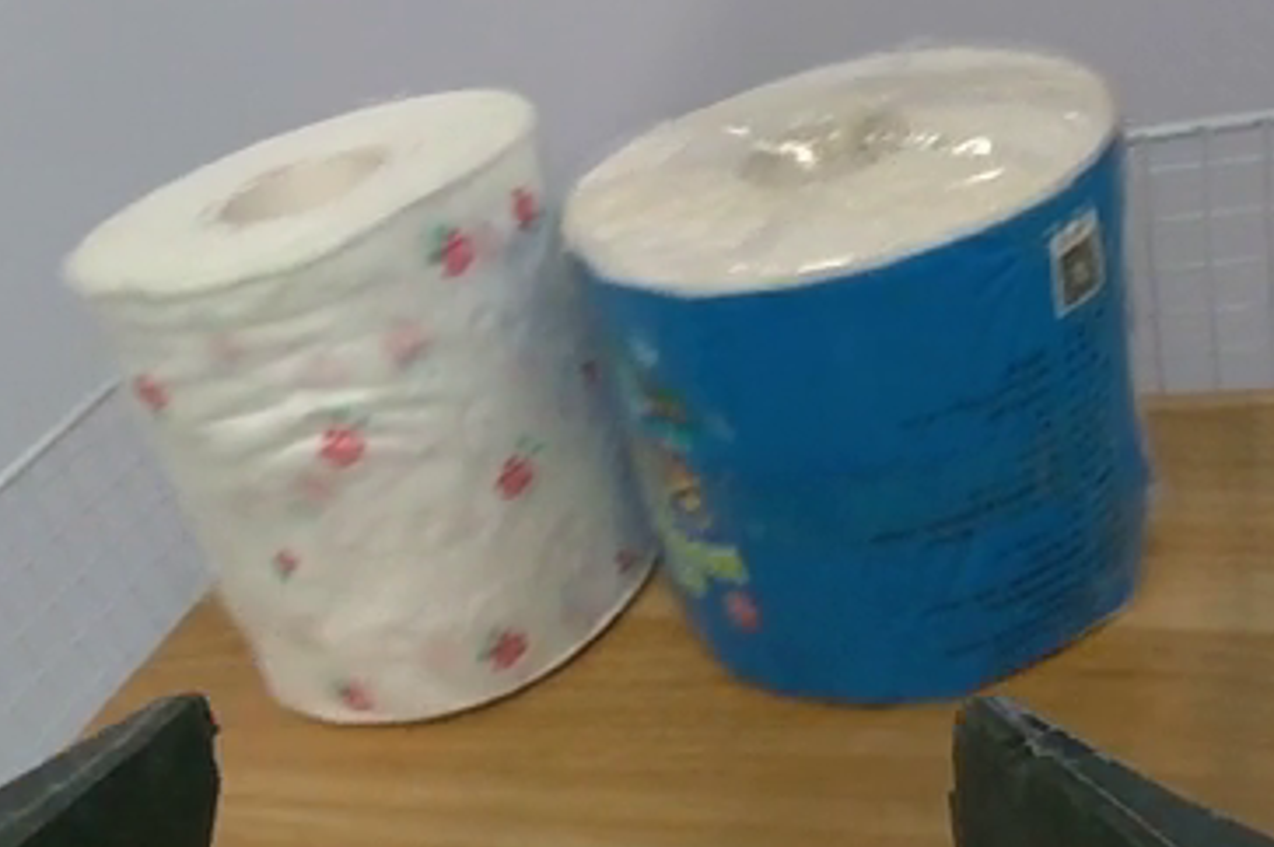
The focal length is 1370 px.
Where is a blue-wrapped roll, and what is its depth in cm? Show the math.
Position in the image: (890, 383)
Endpoints: (639, 455), (1123, 315)
Size in pixels = √((1123 - 639)² + (455 - 315)²) = 504 px
True size ≈ 9.6 cm
Distance from the camera = focal length × true size / size in pixels = 1370 × 9.6 / 504 = 26.1 cm
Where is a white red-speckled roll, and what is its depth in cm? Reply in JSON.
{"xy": [386, 414], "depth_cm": 28.4}
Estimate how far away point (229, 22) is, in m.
0.537
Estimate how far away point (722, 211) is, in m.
0.260
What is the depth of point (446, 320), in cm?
28.2
